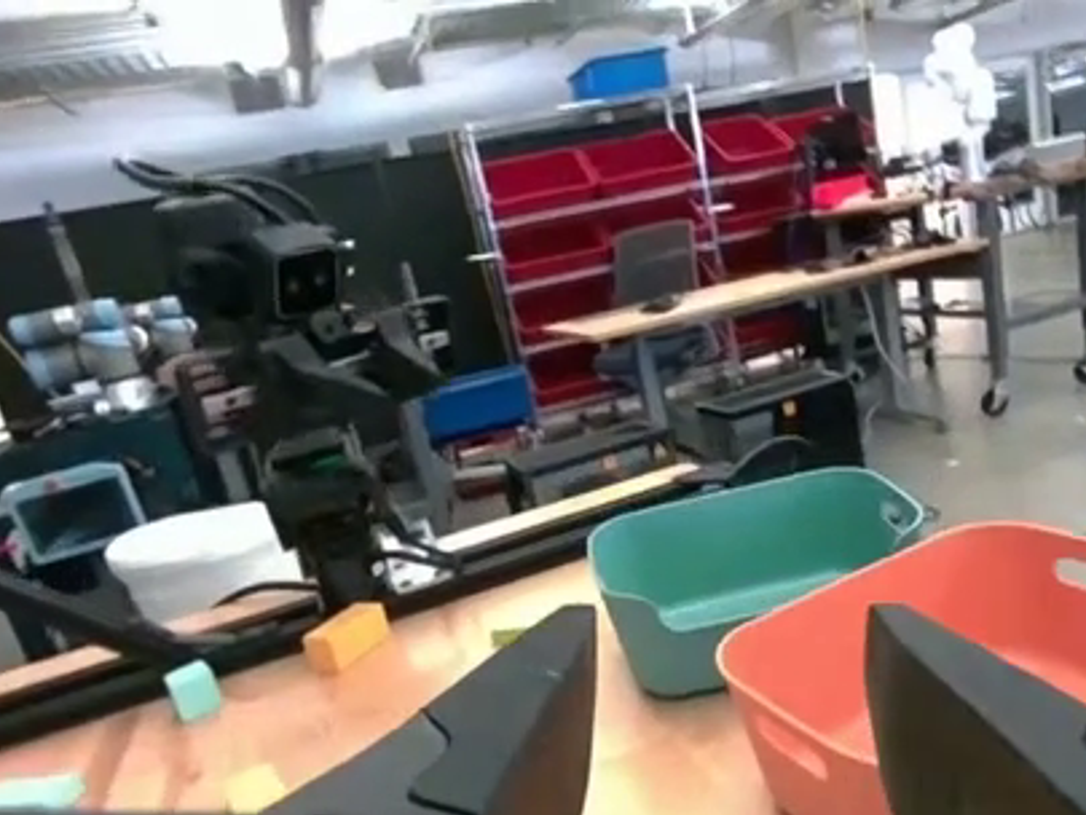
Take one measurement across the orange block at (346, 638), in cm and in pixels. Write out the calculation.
True size ≈ 6.7 cm
Edges: (309, 662), (384, 614)
Size in the image = √((384 - 309)² + (662 - 614)²) = 89 px
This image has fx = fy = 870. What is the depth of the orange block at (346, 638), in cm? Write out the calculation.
Distance from the camera = focal length × true size / size in the image = 870 × 6.7 / 89 = 65.5 cm
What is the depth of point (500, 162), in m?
4.251
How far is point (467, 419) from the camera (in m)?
3.782
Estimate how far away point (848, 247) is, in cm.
422.5
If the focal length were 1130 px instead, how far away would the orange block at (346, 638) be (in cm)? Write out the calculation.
Distance from the camera = focal length × true size / size in the image = 1130 × 6.7 / 89 = 85.1 cm
